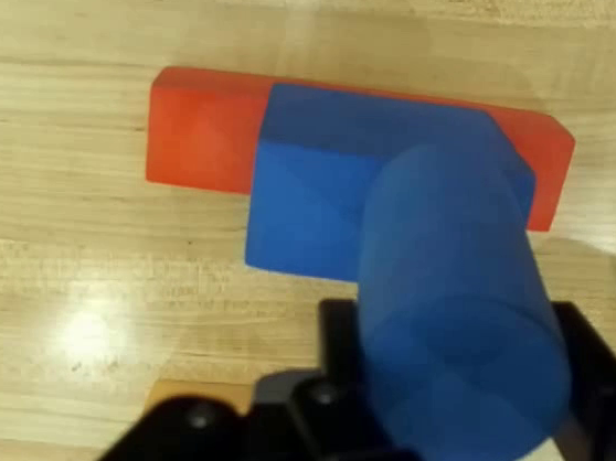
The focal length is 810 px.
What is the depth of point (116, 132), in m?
0.325
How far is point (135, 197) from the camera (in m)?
0.336
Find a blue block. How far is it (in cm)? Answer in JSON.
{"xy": [335, 132], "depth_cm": 22.5}
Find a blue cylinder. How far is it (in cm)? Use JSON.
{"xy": [463, 342], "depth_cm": 14.0}
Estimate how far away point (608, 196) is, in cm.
32.6
